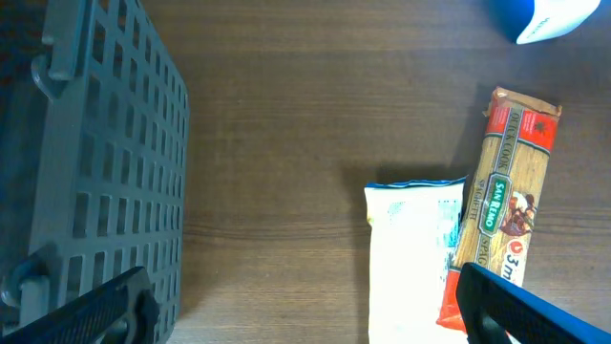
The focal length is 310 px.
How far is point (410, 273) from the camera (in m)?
0.37
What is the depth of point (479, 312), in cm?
8.4
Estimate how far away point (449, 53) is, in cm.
45.3
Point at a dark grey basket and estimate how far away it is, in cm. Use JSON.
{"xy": [98, 220], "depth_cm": 20.5}
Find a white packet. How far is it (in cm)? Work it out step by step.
Position in the image: (412, 206)
Edges: (371, 262), (451, 261)
Apparent size = √((451 − 371)² + (262 − 261)²) = 80 px
True size ≈ 9.6 cm
Distance = focal length × true size / apparent size = 310 × 9.6 / 80 = 37.2 cm
